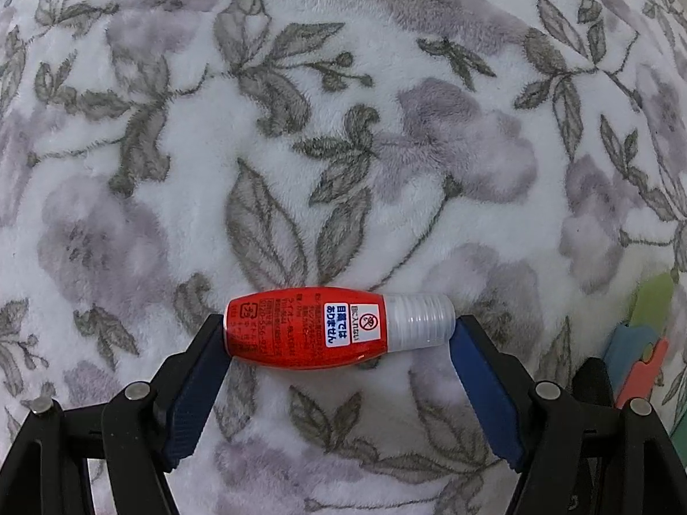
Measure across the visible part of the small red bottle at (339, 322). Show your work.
True size ~ 2.5 cm
Edges: (338, 288), (341, 365)
Apparent size = sqrt((341 - 338)**2 + (365 - 288)**2) = 77 px
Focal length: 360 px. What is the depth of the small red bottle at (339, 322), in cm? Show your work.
Distance = focal length * true size / apparent size = 360 * 2.5 / 77 = 11.7 cm
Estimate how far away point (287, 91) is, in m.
0.13
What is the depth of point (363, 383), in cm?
12.6
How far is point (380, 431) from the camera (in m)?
0.12
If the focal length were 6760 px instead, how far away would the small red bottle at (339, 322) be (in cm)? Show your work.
Distance = focal length * true size / apparent size = 6760 * 2.5 / 77 = 219.5 cm
